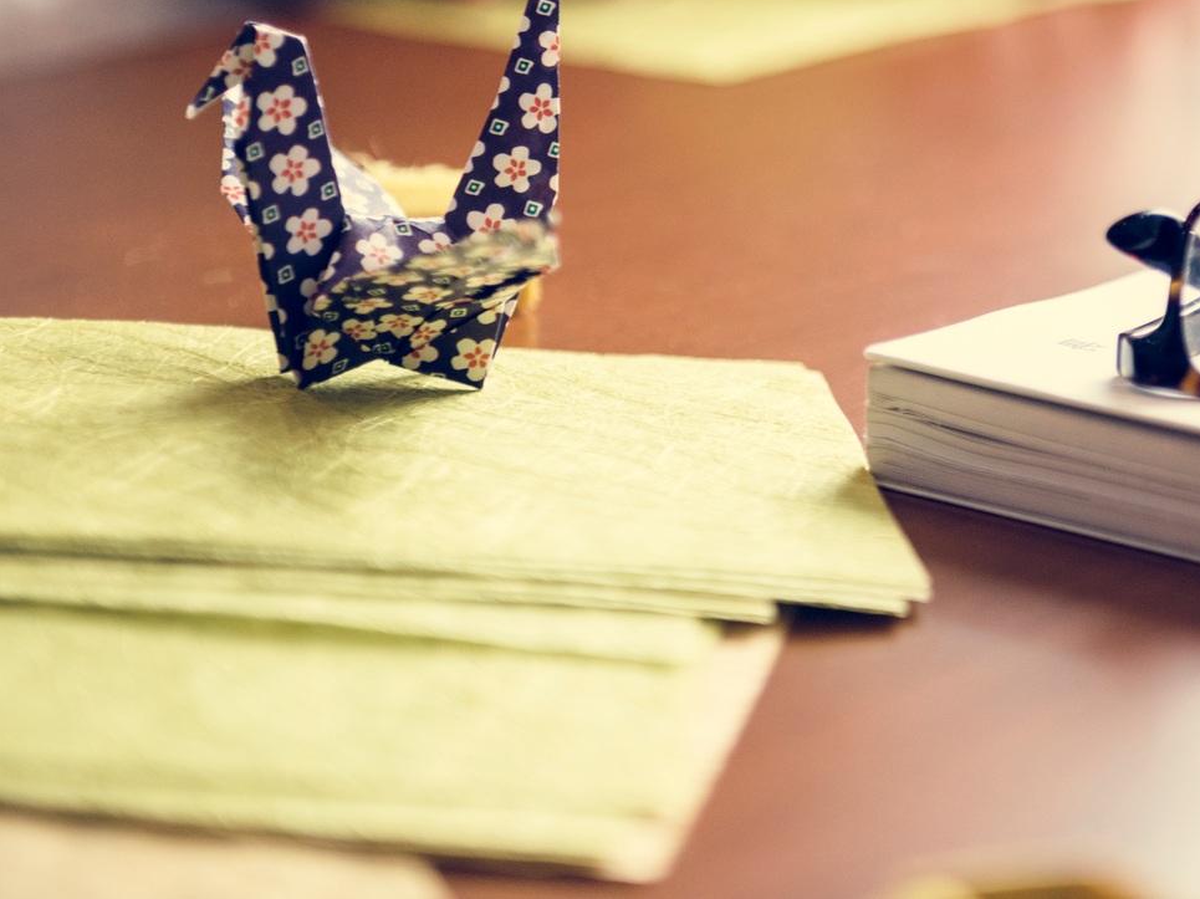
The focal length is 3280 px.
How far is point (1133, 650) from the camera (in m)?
0.458
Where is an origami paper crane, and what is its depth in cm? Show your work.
Position in the image: (363, 230)
Endpoints: (259, 245), (557, 161)
Size in the image = √((557 - 259)² + (245 - 161)²) = 310 px
True size ≈ 4.8 cm
Distance from the camera = focal length · true size / size in the image = 3280 · 4.8 / 310 = 50.8 cm
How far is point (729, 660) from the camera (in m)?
0.450
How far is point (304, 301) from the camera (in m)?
0.502
